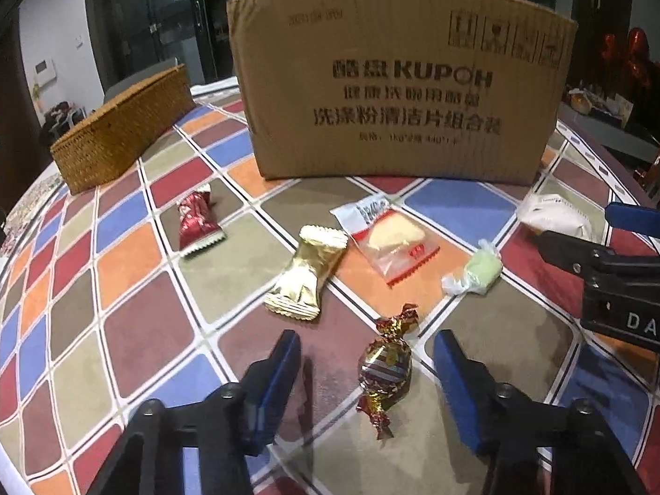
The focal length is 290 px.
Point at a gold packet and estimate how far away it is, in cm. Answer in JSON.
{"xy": [309, 277], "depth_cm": 14.9}
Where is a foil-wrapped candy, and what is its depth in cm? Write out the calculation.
Position in the image: (385, 366)
Edges: (358, 367), (411, 373)
Apparent size = √((411 - 358)² + (373 - 367)²) = 53 px
Actual size ≈ 2.1 cm
Depth = focal length · actual size / apparent size = 290 · 2.1 / 53 = 11.5 cm
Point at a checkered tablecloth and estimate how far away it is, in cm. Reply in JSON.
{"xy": [151, 326], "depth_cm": 13.6}
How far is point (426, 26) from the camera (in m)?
0.12
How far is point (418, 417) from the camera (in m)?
0.11
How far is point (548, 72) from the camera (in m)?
0.13
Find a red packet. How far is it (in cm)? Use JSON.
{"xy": [196, 224], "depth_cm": 16.9}
